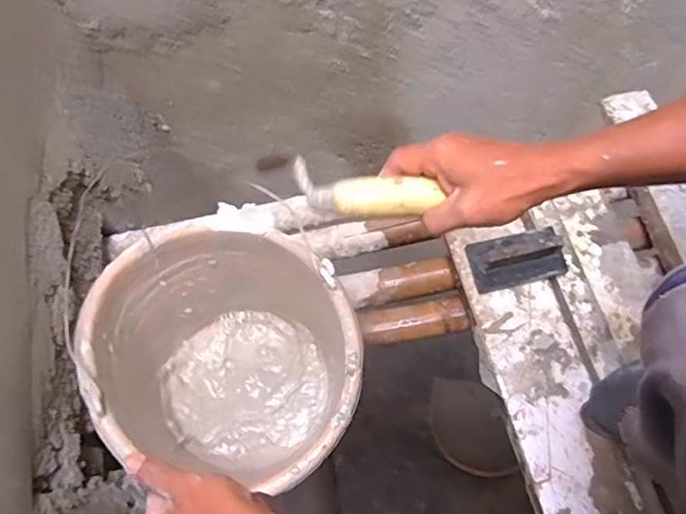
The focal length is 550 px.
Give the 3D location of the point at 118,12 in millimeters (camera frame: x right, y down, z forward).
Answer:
(-312, -344, 836)

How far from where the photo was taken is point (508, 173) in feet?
1.285

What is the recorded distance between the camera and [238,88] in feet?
3.302

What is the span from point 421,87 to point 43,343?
775 mm

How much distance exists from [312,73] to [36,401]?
677mm

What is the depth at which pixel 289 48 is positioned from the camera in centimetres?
93.4

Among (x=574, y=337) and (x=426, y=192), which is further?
(x=574, y=337)

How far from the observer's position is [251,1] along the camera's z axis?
0.846 m

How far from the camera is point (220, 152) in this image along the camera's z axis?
44.44 inches

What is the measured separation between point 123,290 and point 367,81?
24.48 inches

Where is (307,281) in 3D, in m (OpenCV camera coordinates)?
(-0.039, 0.029, 0.645)

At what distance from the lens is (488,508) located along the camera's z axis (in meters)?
1.942

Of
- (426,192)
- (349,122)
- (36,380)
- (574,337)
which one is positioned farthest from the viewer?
(349,122)

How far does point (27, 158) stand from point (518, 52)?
810 mm

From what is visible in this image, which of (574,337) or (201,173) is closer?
(574,337)

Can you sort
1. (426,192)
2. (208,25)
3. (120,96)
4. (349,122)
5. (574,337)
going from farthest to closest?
1. (349,122)
2. (120,96)
3. (208,25)
4. (574,337)
5. (426,192)

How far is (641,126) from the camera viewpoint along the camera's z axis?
376mm

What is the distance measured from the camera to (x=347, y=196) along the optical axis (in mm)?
429

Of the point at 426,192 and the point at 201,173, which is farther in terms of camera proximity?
the point at 201,173

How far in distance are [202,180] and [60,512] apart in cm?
77.0

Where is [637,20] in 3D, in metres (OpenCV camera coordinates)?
(0.540, -0.433, 0.966)

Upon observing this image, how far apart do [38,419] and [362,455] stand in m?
1.663

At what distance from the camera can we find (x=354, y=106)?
1.075 meters
